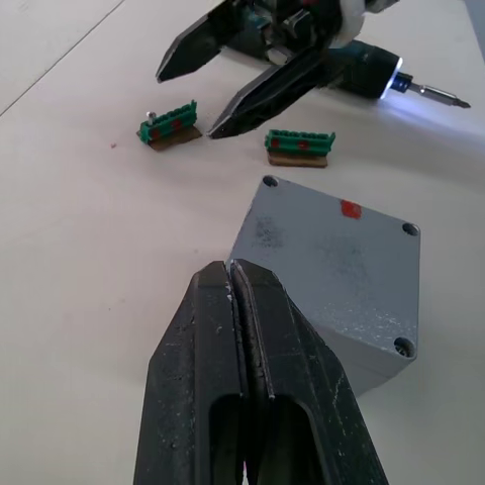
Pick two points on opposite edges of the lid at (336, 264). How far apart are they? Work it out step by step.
Real size ≈ 7.1 cm
Endpoints: (241, 230), (417, 294)
Apparent size = √((417 − 241)² + (294 − 230)²) = 187 px
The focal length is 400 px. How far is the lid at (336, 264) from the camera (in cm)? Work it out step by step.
Distance from the camera = focal length × real size / apparent size = 400 × 7.1 / 187 = 15.2 cm
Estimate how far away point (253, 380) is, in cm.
6.0
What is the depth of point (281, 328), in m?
0.066
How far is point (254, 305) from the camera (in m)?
0.071
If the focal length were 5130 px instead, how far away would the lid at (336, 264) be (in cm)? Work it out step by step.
Distance from the camera = focal length × real size / apparent size = 5130 × 7.1 / 187 = 194.8 cm
